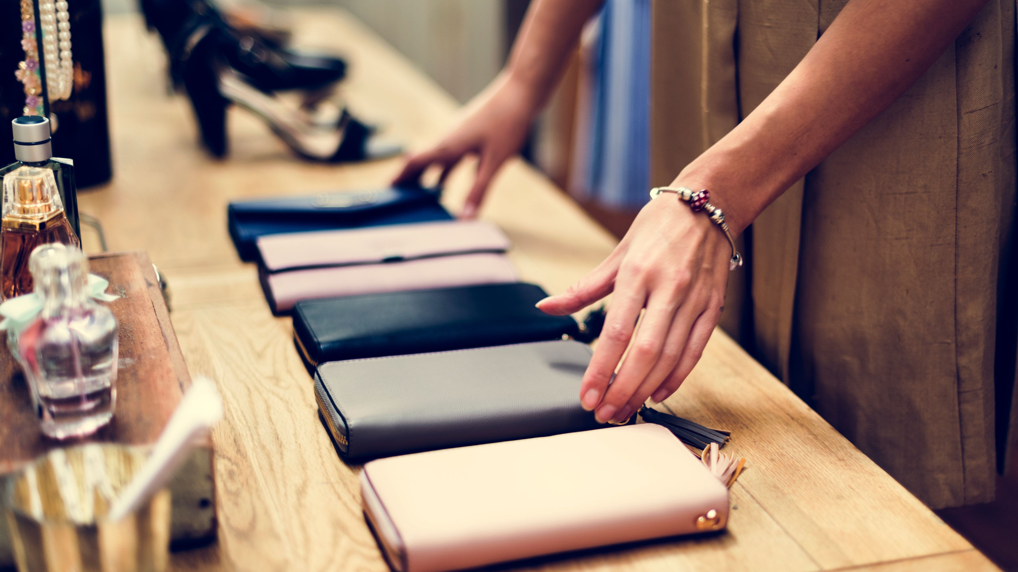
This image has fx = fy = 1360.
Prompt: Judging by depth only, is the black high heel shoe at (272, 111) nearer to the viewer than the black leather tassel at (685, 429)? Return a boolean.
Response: False

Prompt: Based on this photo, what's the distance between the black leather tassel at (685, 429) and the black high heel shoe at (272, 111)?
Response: 77.2 cm

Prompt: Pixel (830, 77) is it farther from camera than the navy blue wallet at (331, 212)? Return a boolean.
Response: False

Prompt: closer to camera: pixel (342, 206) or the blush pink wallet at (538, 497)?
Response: The blush pink wallet at (538, 497)

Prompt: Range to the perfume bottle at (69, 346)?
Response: 69.4 cm

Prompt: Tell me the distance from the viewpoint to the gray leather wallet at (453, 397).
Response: 81.0 cm

